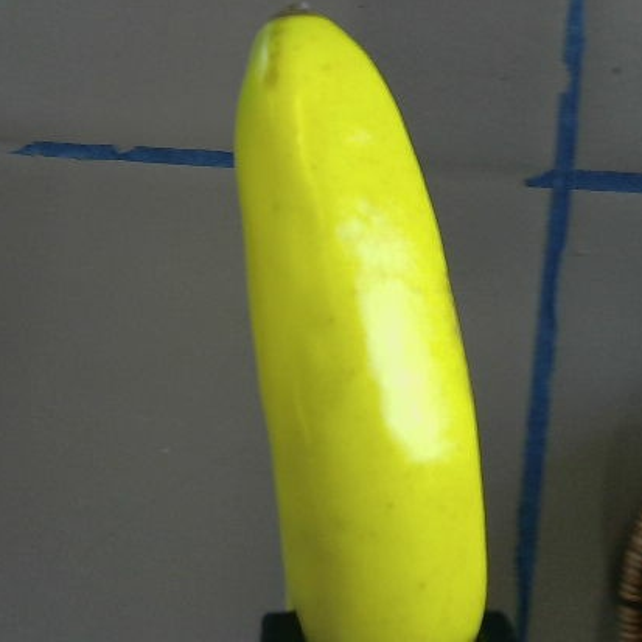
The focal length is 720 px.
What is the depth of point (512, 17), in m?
0.387
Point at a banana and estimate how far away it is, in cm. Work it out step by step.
Position in the image: (359, 358)
Endpoints: (256, 342), (456, 314)
Apparent size = sqrt((456 - 256)**2 + (342 - 314)**2) = 202 px
Real size ~ 3.9 cm
Depth = focal length * real size / apparent size = 720 * 3.9 / 202 = 13.9 cm
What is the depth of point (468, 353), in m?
0.375
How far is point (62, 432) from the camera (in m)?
0.451
